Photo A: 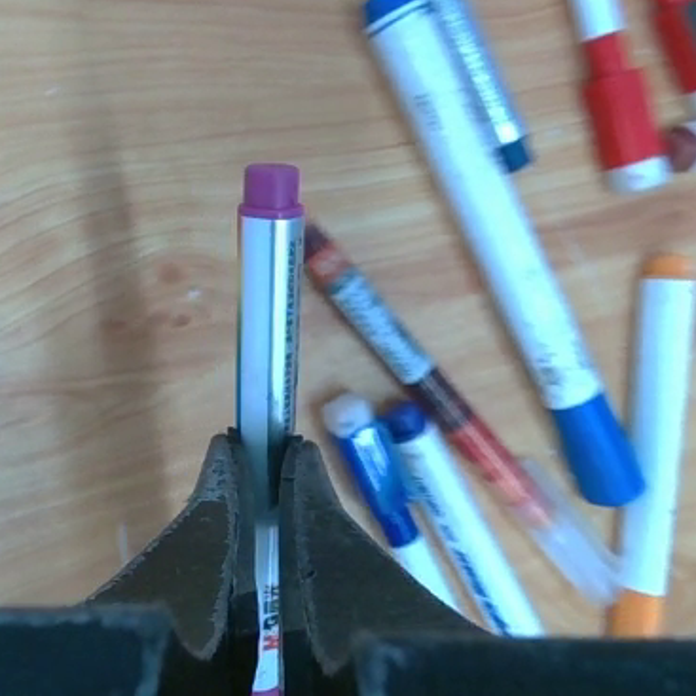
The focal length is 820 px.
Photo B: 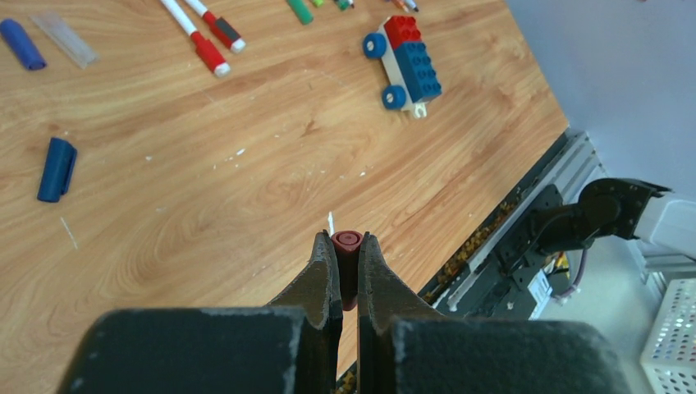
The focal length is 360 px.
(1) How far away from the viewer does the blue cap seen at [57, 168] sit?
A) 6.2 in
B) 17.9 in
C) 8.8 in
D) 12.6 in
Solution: C) 8.8 in
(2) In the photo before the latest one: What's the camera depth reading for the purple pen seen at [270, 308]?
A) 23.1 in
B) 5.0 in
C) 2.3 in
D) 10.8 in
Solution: B) 5.0 in
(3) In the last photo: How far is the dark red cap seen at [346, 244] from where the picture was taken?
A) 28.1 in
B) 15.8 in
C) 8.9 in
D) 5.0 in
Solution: D) 5.0 in
